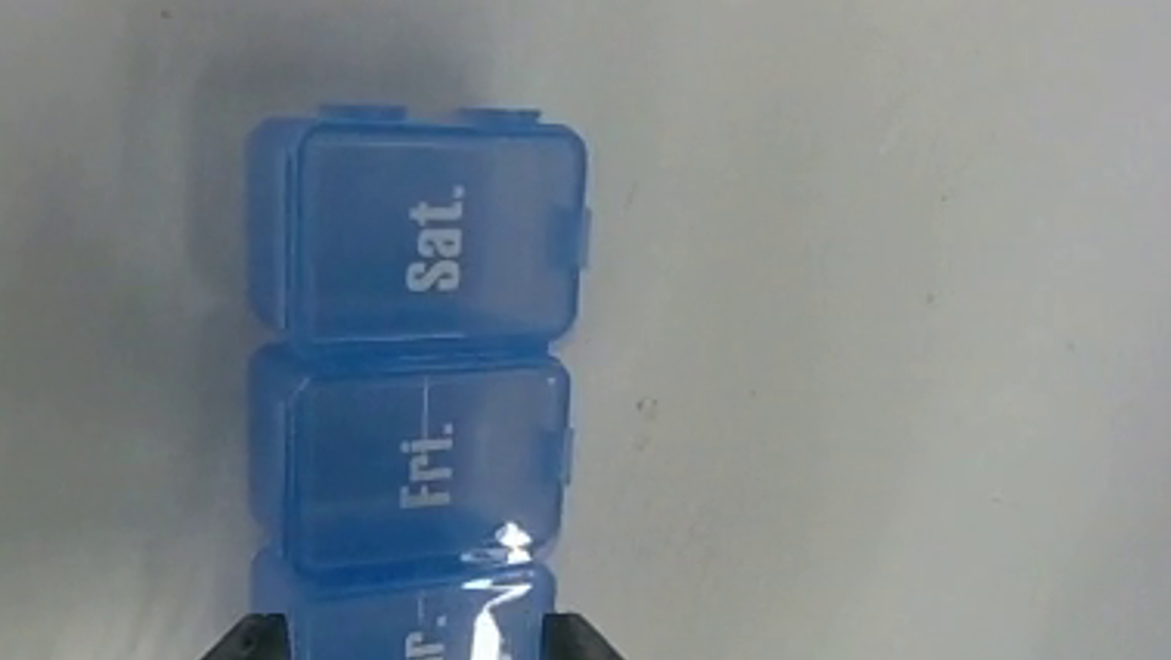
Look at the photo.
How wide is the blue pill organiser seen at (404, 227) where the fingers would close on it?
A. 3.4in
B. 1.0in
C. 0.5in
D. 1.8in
B. 1.0in
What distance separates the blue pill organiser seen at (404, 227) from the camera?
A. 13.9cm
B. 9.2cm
A. 13.9cm
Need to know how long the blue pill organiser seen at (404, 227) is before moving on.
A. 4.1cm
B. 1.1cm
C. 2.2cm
A. 4.1cm
